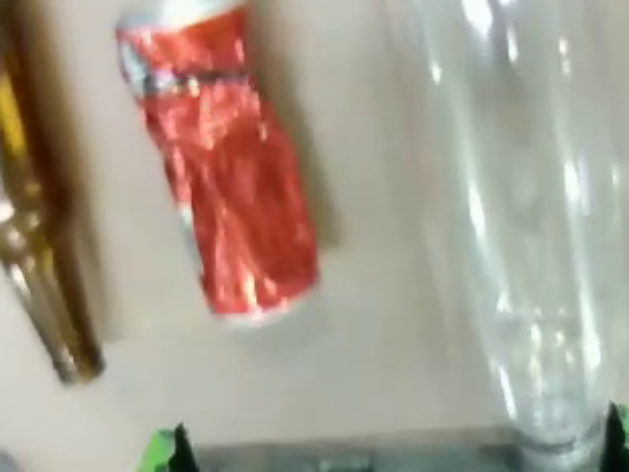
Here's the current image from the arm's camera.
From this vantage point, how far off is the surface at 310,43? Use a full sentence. The camera is separated from the surface at 310,43 by 29.2 cm.
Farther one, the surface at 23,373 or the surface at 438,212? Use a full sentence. Of the two, the surface at 23,373 and the surface at 438,212, the farther is the surface at 23,373.
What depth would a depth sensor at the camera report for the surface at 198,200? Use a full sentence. The distance between the lens and the surface at 198,200 is 27.8 cm.
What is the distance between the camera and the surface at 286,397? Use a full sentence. The camera is separated from the surface at 286,397 by 37.2 cm.
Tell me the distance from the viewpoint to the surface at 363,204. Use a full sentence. The estimated depth of the surface at 363,204 from the camera is 32.0 cm.
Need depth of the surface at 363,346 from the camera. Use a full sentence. From the lens, the surface at 363,346 is about 35.2 cm away.
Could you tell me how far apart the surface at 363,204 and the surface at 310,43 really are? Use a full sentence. Going straight from the surface at 363,204 to the surface at 310,43 covers 7.3 cm.
